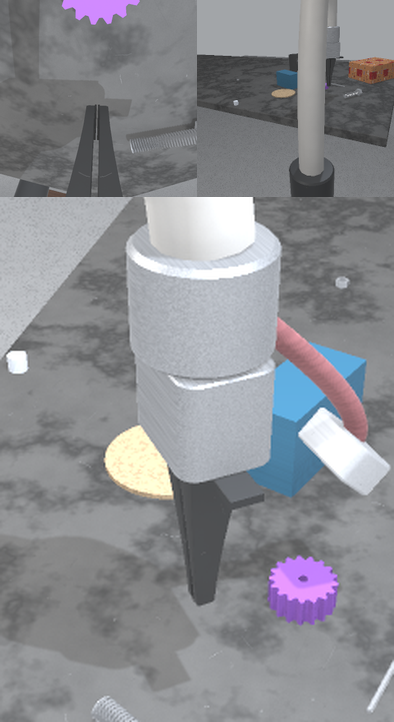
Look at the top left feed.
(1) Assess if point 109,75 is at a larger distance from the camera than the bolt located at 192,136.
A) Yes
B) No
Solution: B
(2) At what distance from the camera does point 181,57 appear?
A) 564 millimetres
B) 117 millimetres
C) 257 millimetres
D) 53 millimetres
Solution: B
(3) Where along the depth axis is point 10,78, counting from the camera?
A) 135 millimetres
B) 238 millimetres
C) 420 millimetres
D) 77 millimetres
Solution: A
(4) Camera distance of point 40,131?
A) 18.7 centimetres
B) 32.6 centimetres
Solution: A
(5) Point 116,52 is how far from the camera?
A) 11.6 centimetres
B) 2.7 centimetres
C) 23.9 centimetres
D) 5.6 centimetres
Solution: A
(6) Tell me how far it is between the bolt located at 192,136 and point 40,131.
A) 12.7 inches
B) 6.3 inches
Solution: B
